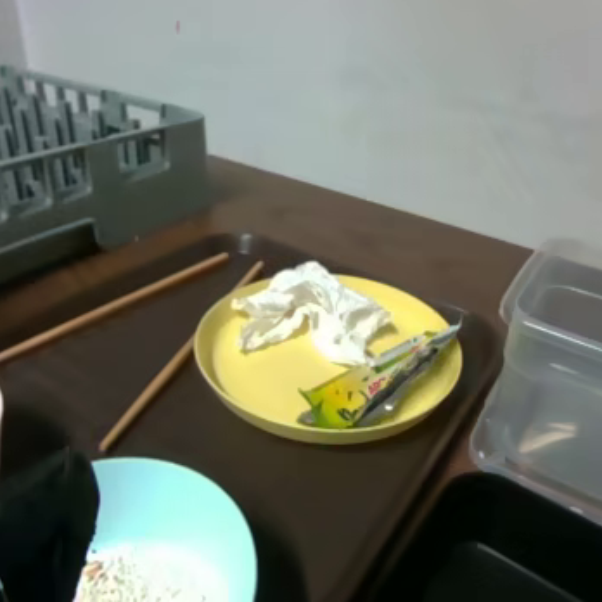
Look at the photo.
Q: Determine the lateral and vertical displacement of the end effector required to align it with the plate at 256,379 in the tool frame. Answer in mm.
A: left 72 mm, then down 141 mm
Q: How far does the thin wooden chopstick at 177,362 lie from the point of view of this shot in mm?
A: 380 mm
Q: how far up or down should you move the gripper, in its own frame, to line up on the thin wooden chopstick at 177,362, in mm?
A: down 132 mm
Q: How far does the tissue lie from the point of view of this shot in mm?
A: 433 mm
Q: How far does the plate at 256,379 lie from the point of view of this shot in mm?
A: 376 mm
